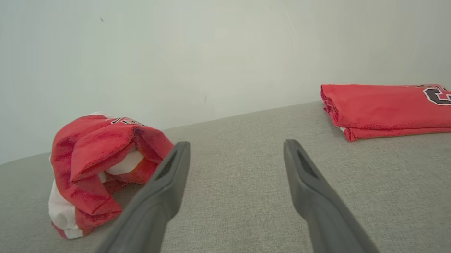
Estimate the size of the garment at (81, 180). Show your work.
Actual size ~ 13.6 cm
Edges: (50, 217), (133, 120)
Size in the image = sqrt((133 - 50)**2 + (217 - 120)**2) = 128 px
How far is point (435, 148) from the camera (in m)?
0.28
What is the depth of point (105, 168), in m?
0.23
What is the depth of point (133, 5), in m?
0.53
